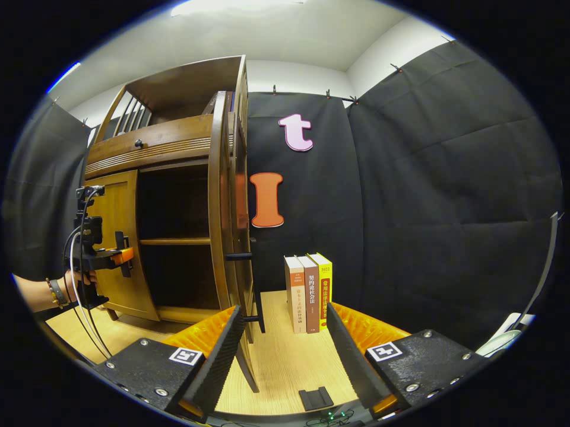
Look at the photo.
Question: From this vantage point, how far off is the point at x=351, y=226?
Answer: 1029 mm

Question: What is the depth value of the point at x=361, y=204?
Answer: 1043 mm

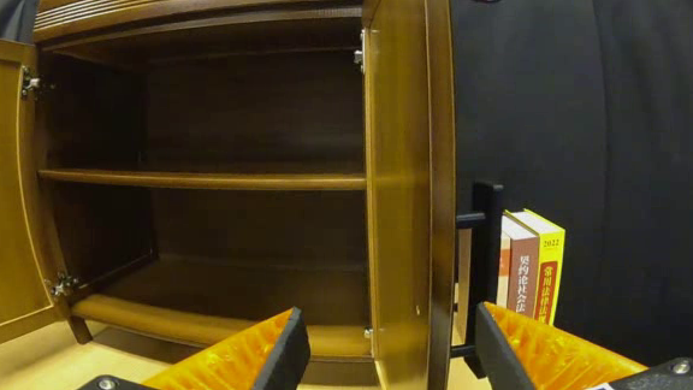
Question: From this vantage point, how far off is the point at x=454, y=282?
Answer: 162 mm

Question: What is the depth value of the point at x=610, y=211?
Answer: 917 mm

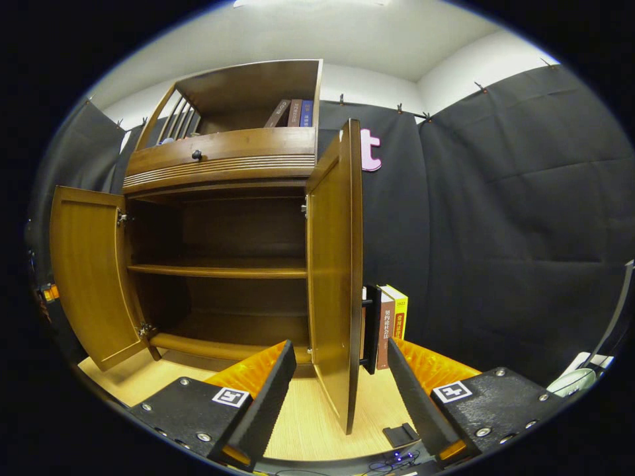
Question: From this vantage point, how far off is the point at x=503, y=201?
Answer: 629 mm

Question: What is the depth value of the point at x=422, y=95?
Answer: 1485 mm

